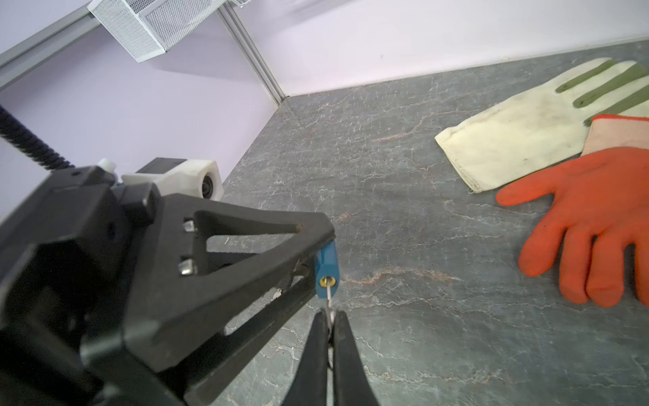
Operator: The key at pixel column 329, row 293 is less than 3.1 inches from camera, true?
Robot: No.
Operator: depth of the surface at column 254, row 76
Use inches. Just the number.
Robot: 29.4
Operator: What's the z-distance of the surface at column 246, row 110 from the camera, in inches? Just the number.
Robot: 28.9
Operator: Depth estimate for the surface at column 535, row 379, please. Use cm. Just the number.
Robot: 19.9
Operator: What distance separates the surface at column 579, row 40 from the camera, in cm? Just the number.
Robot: 38.0
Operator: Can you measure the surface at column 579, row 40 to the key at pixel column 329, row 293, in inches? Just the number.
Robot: 22.7
